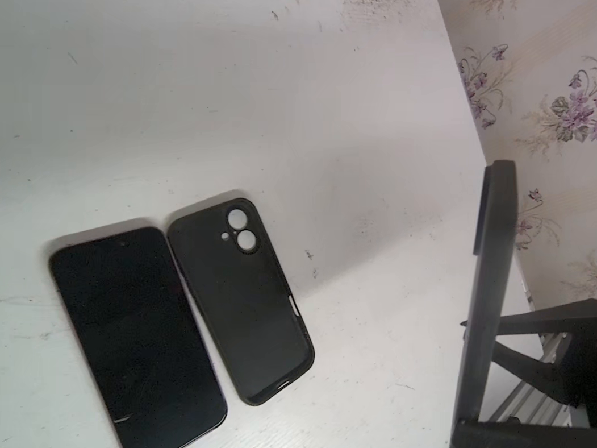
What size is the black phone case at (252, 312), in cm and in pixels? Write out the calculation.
Physical size ≈ 15.1 cm
Edge pixels: (204, 209), (286, 385)
Size in pixels = √((286 − 204)² + (385 − 209)²) = 194 px
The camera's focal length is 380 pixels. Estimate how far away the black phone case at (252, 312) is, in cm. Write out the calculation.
Depth = focal length × physical size ÷ size in pixels = 380 × 15.1 ÷ 194 = 29.6 cm
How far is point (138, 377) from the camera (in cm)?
25.9
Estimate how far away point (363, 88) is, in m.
0.44
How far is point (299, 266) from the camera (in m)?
0.35
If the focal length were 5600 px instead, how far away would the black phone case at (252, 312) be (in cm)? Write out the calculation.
Depth = focal length × physical size ÷ size in pixels = 5600 × 15.1 ÷ 194 = 435.9 cm
